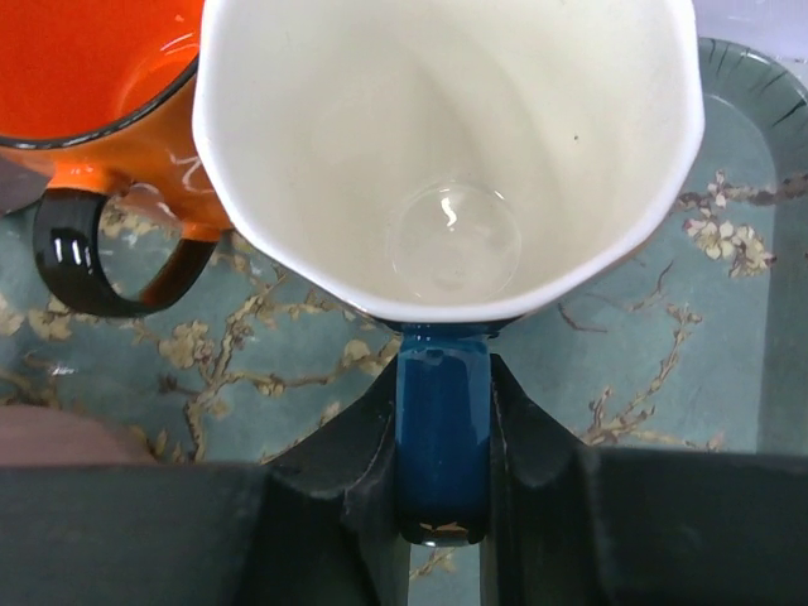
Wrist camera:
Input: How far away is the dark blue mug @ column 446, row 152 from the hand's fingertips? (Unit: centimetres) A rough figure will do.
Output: 6 cm
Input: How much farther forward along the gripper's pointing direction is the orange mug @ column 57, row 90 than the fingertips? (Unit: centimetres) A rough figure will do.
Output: 7 cm
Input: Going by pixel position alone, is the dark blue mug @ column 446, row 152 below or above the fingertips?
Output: above
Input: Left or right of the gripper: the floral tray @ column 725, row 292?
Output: right
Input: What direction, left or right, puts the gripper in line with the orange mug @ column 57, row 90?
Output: left
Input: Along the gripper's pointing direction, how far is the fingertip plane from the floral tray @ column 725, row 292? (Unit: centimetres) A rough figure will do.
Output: 4 cm
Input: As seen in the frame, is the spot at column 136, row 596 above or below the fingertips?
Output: below
